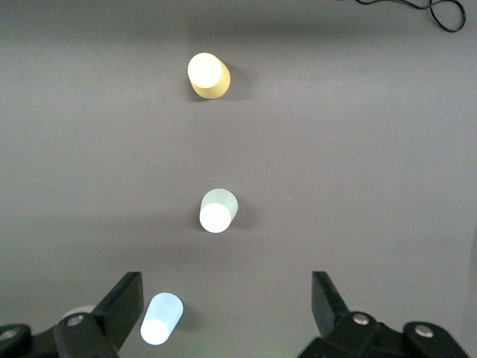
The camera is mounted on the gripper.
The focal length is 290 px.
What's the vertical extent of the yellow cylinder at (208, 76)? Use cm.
8.6 cm.

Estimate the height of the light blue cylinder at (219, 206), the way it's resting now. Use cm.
8.6 cm.

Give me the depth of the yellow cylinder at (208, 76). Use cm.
47.4 cm.

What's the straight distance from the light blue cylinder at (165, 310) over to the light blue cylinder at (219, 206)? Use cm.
25.6 cm.

